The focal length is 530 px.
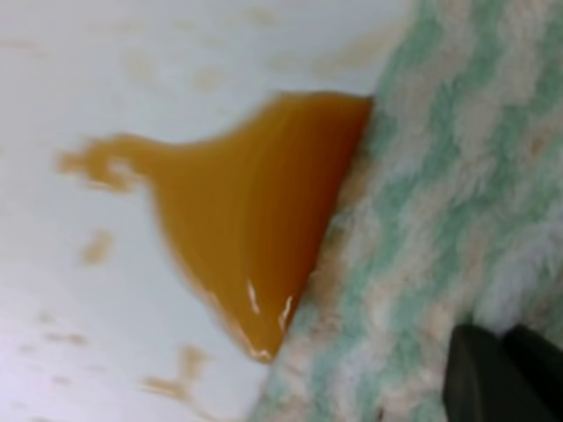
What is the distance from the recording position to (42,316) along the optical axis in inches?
7.47

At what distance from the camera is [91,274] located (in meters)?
0.184

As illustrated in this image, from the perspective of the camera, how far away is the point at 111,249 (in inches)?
6.96

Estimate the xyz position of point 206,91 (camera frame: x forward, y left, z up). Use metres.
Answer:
(0.164, 0.020, 0.041)

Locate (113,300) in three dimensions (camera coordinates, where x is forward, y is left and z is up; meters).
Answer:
(0.185, 0.054, -0.025)

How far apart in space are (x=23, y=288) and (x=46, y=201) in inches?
1.30

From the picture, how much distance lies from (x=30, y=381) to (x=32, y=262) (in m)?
0.045

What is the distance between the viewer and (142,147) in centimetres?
16.9

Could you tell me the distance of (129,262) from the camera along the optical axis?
17.7cm

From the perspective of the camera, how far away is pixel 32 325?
191mm

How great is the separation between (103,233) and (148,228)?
16 millimetres

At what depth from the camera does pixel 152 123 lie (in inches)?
6.60

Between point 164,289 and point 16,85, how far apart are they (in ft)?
0.271

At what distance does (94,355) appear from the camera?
0.623 feet

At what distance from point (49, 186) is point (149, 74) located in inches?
1.99

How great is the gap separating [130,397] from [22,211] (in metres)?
0.075

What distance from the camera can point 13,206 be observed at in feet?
0.603

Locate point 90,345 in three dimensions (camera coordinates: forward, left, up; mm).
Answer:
(189, 64, -42)
